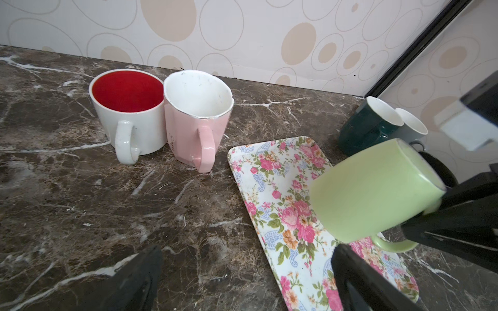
Seen from the wrist camera, the flowered tray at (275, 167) is offset from the fingertips by 5.4 centimeters right.
Relative to the jaws, the side-to-side position of the dark green mug at (376, 120) is 25.4 centimeters right.
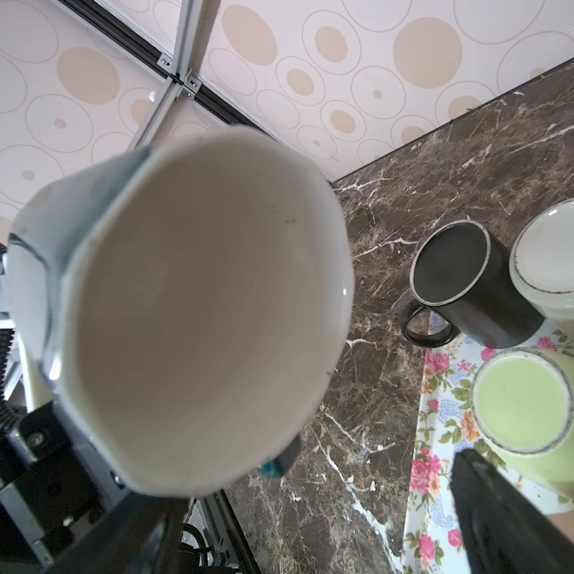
Seen from the wrist camera, the green mug at (573, 431) is offset from the fingertips by 12.6 centimeters right.
Relative to the jaws, the side-to-side position of the black mug at (461, 283) is 11.1 centimeters right.
